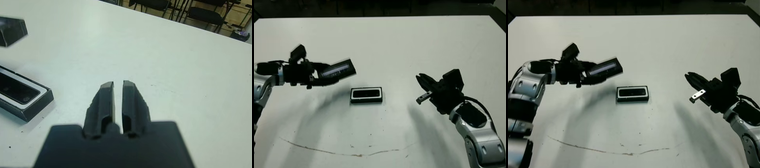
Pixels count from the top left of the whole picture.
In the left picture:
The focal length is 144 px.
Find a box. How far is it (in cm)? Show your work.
Location: (30, 108)
Endpoints: (1, 108), (20, 75)
Apparent size = √((20 - 1)² + (108 - 75)²) = 38 px
Actual size ≈ 5.3 cm
Depth = focal length × actual size / apparent size = 144 × 5.3 / 38 = 20.1 cm
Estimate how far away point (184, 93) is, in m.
0.273
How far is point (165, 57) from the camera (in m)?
0.361
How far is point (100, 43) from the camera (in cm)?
37.2
